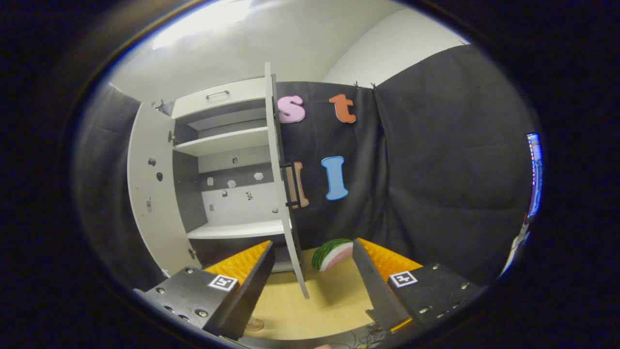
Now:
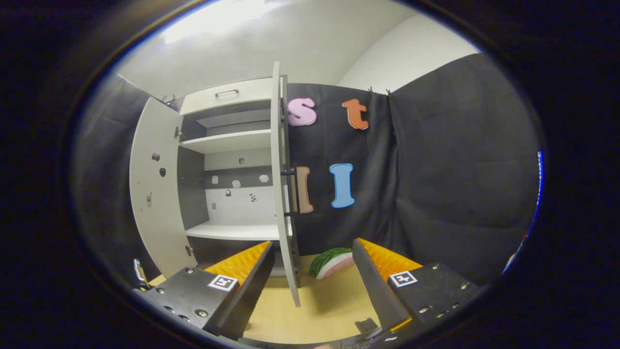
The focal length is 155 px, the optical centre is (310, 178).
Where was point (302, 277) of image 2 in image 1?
[305, 269]
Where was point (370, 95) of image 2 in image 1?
[356, 89]
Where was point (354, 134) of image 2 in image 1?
[342, 128]
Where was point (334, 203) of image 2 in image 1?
[328, 196]
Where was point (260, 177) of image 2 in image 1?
[255, 175]
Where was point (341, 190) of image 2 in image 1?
[334, 182]
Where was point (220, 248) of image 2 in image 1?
[221, 249]
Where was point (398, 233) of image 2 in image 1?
[394, 222]
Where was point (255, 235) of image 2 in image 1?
[256, 231]
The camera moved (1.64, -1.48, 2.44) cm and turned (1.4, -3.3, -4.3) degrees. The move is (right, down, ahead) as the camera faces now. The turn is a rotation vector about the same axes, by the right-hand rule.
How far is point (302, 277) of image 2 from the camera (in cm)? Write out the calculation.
In image 1: (305, 269)
Lens distortion: too large to triangulate
Depth ~ 70.8 cm
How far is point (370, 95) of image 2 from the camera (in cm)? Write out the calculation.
In image 1: (356, 89)
Lens distortion: too large to triangulate
Depth ~ 108.1 cm
